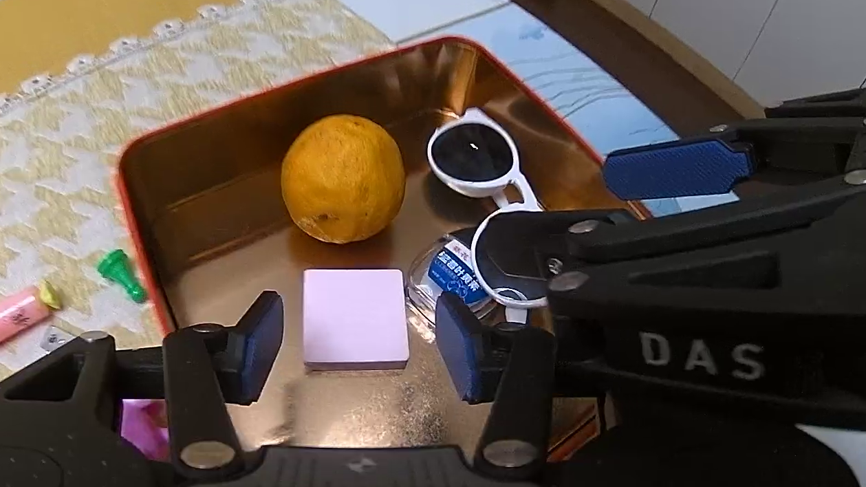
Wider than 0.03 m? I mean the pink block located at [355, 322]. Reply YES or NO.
YES
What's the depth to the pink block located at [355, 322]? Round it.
20 cm
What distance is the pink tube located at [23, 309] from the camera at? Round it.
19 cm
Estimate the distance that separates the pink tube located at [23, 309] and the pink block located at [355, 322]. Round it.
15 cm
